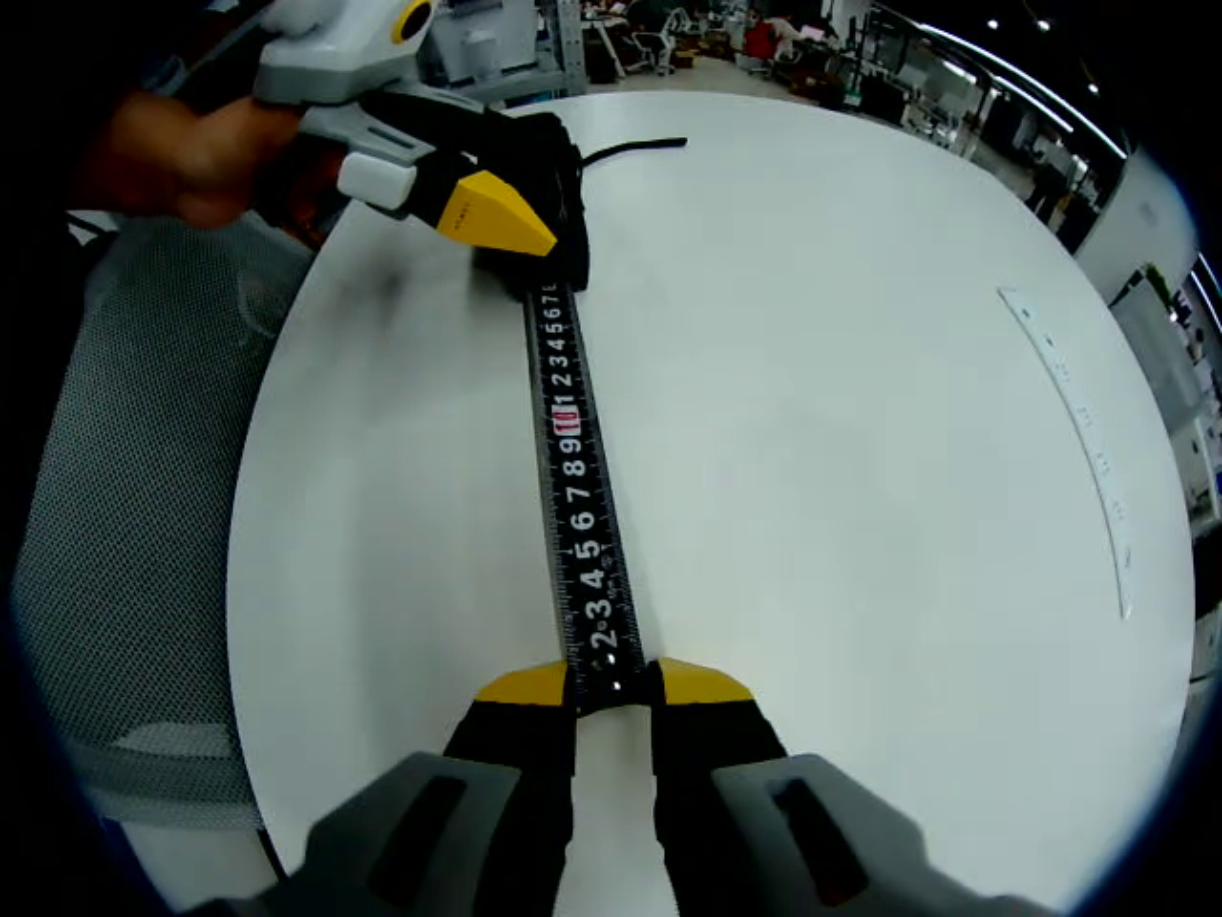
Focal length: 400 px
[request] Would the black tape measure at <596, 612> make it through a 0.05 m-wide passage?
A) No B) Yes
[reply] B
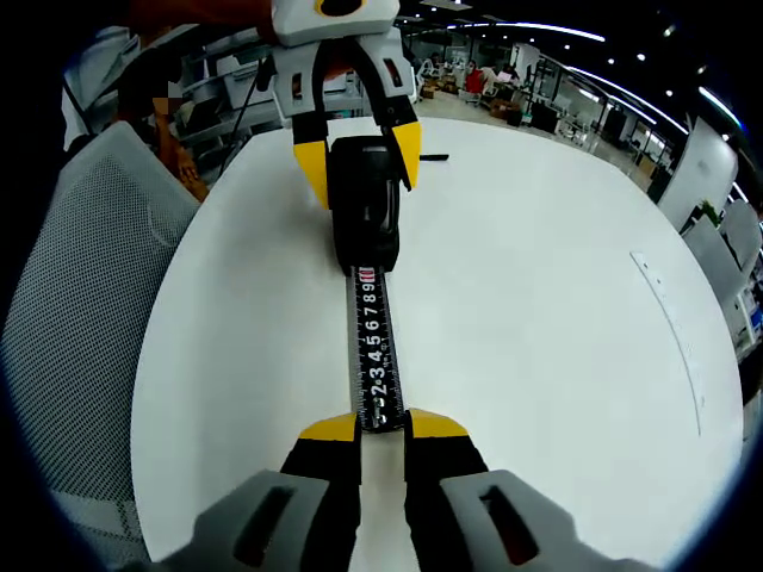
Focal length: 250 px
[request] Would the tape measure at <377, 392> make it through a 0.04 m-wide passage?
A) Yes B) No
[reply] A
